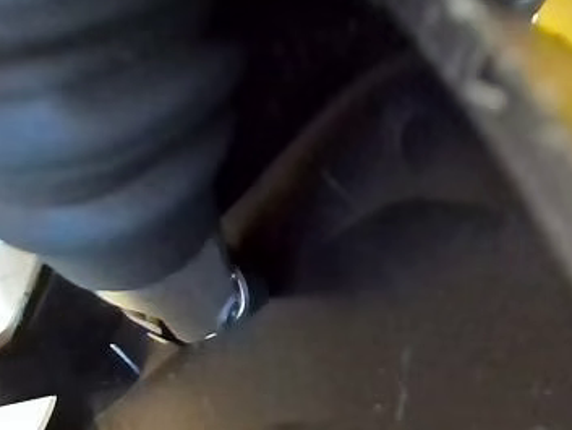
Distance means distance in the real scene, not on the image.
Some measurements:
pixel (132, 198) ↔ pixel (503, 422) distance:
7cm
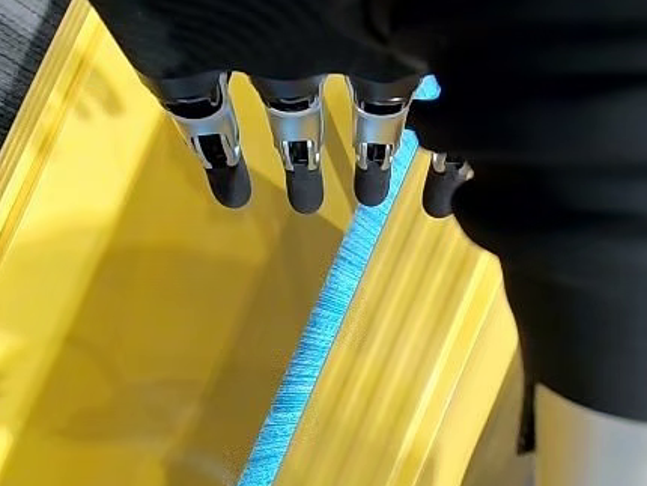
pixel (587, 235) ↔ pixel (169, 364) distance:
57cm
